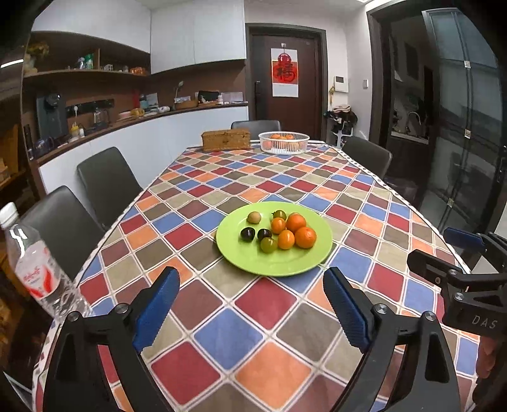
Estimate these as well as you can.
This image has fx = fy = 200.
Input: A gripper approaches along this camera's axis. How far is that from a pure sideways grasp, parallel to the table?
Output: 30 degrees
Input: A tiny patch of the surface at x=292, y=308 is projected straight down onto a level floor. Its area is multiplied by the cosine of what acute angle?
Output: 0 degrees
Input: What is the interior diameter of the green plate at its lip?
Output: 19.7 cm
